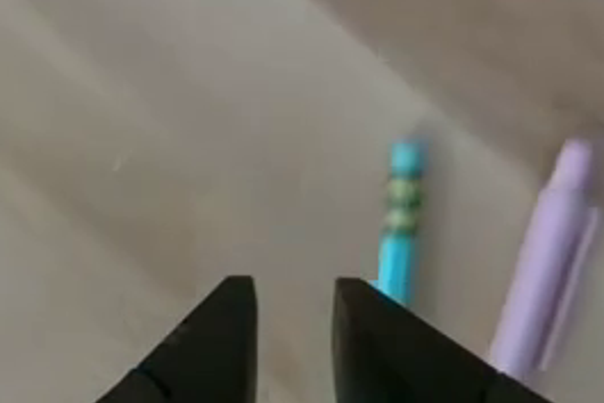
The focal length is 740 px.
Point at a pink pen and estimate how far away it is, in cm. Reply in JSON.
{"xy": [564, 217], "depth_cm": 16.0}
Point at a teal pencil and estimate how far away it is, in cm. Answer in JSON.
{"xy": [406, 155], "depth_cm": 16.3}
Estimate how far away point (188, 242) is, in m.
0.17
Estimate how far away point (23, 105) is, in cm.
17.0
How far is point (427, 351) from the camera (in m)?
0.08
